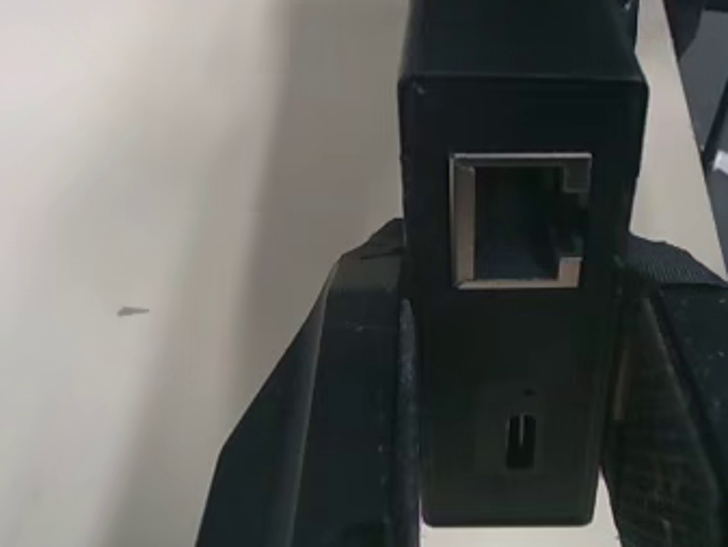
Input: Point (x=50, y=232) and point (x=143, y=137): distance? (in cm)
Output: around 4.3 cm
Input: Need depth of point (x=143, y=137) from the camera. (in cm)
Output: around 25.1 cm
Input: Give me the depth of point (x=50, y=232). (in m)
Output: around 0.223 m
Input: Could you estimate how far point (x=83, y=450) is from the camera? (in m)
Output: around 0.189 m
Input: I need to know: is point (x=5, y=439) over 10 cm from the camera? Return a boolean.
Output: true
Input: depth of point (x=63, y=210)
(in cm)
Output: around 22.9 cm
